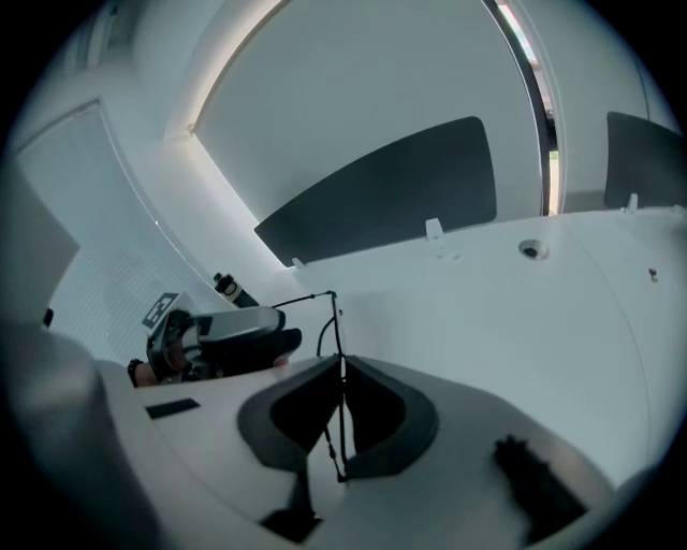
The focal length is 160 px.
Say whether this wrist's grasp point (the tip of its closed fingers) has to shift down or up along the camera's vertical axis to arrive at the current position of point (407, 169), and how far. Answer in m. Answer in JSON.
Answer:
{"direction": "up", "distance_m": 0.273}

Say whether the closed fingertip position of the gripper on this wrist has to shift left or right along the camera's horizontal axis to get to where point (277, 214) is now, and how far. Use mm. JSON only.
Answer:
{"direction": "left", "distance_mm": 233}

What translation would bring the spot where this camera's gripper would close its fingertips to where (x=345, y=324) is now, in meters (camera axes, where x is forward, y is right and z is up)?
(0.234, 0.006, -0.060)

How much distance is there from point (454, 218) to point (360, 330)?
0.33 meters

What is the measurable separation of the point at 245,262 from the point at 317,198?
62.0 centimetres

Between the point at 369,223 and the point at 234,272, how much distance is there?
0.75 meters

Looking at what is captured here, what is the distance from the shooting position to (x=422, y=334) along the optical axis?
240 millimetres

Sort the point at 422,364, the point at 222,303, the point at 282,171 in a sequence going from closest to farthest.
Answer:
the point at 422,364
the point at 282,171
the point at 222,303

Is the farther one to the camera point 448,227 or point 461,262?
point 448,227

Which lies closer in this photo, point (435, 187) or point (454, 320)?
point (454, 320)

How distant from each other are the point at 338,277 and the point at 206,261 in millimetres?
708

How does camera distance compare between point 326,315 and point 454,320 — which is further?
point 326,315

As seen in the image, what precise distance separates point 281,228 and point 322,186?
0.835ft

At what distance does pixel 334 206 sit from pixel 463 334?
0.42 metres

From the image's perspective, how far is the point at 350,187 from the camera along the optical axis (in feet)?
1.24

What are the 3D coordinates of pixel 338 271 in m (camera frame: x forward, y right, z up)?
(0.510, -0.021, 0.004)

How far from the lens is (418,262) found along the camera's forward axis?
0.36m

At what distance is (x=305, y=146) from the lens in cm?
49.7

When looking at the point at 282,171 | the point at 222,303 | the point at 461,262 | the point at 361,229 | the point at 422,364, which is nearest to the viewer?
the point at 422,364

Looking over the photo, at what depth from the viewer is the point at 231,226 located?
0.75 meters

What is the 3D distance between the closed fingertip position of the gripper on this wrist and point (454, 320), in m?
0.22

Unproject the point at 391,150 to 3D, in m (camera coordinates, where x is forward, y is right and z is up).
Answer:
(0.283, 0.095, 0.253)

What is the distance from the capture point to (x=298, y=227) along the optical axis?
53.9 centimetres

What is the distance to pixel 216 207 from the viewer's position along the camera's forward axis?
0.70 m

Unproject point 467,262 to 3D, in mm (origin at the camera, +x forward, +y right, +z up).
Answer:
(282, 247, 20)

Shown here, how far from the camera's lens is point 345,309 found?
37.4 centimetres

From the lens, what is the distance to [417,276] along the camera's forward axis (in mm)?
331
